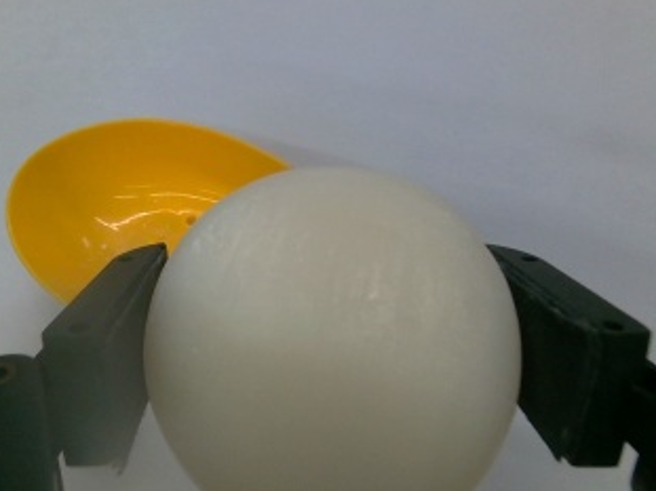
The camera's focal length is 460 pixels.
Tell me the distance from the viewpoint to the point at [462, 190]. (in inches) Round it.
8 inches

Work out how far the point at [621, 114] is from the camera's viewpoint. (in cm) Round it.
22 centimeters

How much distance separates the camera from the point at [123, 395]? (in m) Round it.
0.07 meters

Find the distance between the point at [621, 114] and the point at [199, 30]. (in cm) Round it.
22 centimeters

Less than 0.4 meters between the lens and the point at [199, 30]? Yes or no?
Yes

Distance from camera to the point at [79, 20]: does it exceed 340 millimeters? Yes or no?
No

